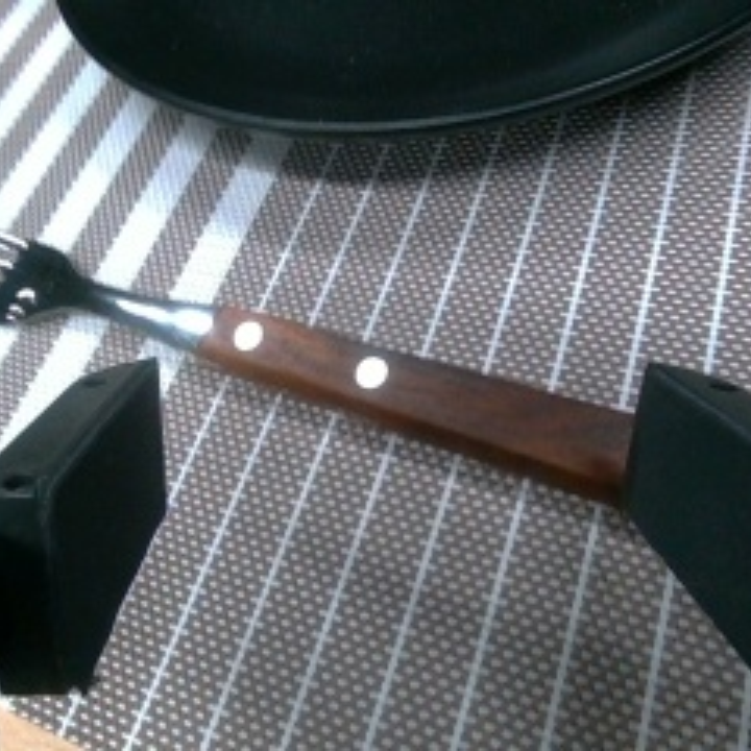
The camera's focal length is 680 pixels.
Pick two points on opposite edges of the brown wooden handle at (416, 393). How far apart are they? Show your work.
Real span ≈ 1.4 cm
Endpoints: (405, 434), (425, 361)
Apparent span = √((425 - 405)² + (434 - 361)²) = 76 px
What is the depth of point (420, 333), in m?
0.14
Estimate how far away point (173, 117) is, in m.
0.19
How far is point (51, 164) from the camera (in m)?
0.19
